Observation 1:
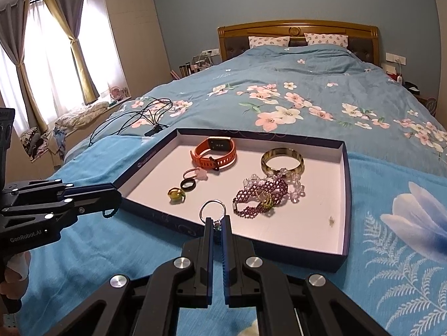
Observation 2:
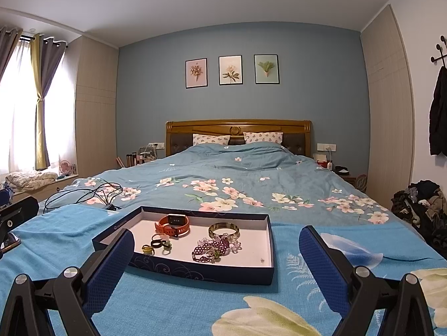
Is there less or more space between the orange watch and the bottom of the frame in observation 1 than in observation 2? more
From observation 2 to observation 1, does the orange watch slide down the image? no
